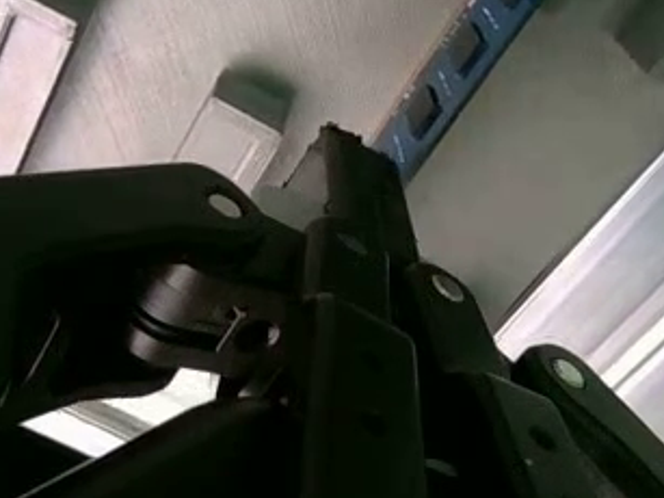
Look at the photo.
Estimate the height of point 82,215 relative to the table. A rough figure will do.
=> 0.09 meters.
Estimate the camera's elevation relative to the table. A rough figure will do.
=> 0.18 meters.
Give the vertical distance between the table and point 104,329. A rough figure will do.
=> 0.09 meters.
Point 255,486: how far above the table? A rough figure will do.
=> 0.12 meters.
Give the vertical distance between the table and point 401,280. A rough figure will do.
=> 0.07 meters.
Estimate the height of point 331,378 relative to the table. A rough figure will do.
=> 0.11 meters.
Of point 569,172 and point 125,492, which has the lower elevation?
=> Point 569,172.
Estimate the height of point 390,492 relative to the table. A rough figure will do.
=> 0.12 meters.
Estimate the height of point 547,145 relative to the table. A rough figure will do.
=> 0.00 meters.
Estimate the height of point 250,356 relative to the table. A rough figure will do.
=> 0.09 meters.
